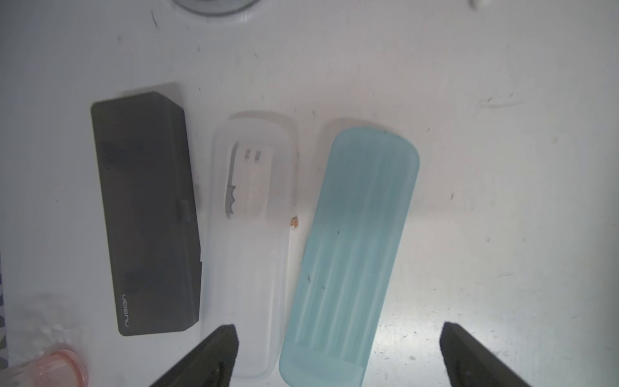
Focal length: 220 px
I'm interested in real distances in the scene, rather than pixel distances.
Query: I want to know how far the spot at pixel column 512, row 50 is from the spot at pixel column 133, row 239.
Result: 15.0 in
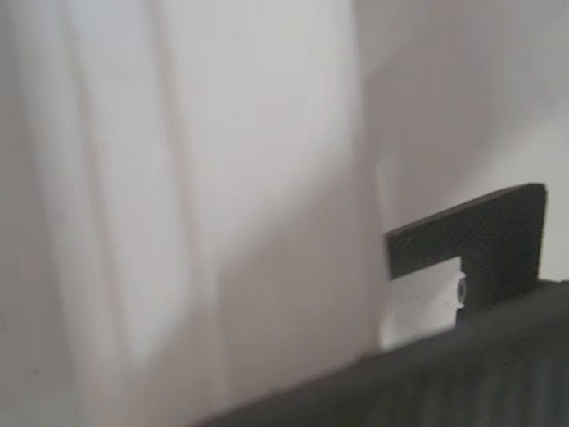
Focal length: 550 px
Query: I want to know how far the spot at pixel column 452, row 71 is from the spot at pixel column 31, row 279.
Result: 6.6 in
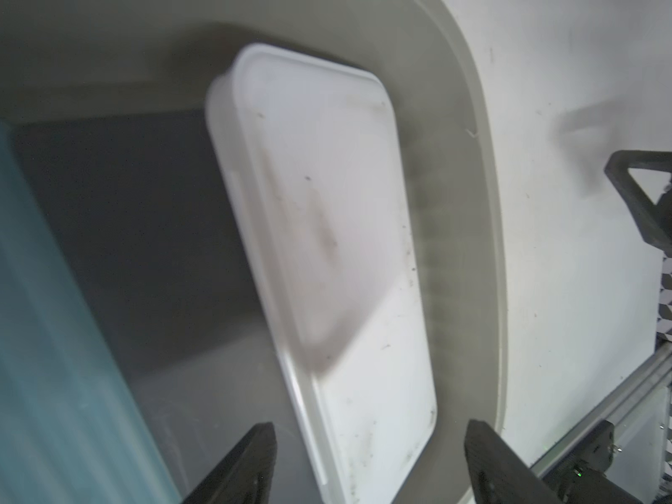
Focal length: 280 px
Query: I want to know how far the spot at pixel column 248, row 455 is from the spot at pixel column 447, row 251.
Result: 5.3 in
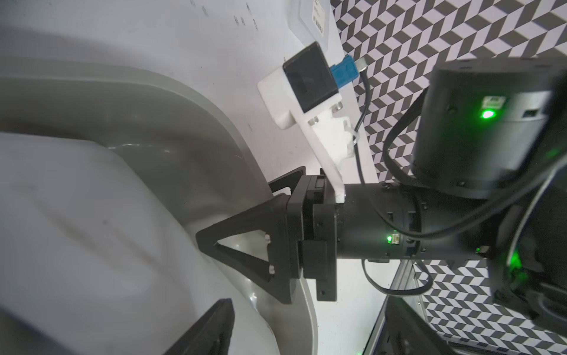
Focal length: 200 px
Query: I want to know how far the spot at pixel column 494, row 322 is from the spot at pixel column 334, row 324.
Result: 20.8 in
